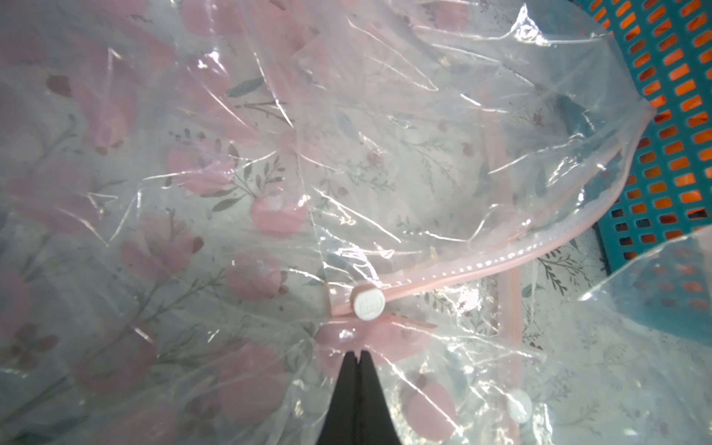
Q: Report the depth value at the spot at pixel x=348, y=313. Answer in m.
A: 0.126 meters
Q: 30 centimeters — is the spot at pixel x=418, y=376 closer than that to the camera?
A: yes
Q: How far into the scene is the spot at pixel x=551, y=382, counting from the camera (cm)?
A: 16.5 centimeters
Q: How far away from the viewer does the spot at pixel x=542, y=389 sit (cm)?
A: 16.1 centimeters
